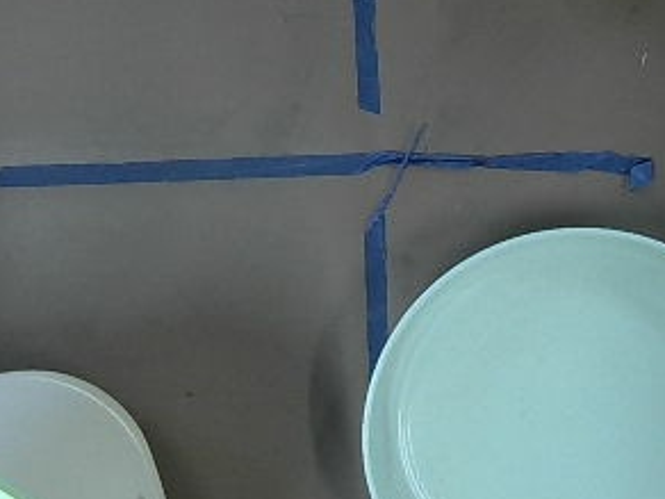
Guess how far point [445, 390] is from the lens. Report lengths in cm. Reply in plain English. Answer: In camera coordinates, point [445, 390] has a depth of 50.0 centimetres.
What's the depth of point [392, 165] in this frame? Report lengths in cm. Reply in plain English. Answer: The distance between the lens and point [392, 165] is 49.4 centimetres.
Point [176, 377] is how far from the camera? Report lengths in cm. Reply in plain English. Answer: From the lens, point [176, 377] is about 52.0 centimetres away.
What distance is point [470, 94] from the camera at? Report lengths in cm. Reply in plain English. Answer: Point [470, 94] lies at roughly 48.6 centimetres from the camera.
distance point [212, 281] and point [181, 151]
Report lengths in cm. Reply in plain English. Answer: As the crow flies, point [212, 281] to point [181, 151] is 6.4 centimetres.
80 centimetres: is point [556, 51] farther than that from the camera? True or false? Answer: false
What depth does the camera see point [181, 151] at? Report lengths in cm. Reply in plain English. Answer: The depth of point [181, 151] is 49.9 centimetres.
